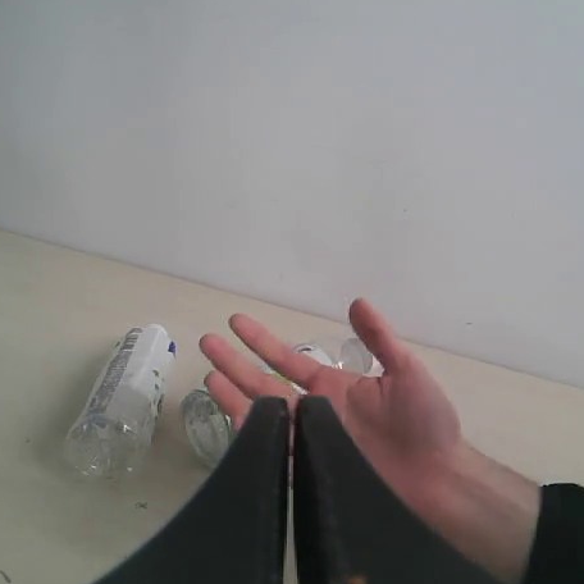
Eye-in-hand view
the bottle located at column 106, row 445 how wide 6.1 cm
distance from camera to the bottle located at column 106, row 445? 50.9 cm
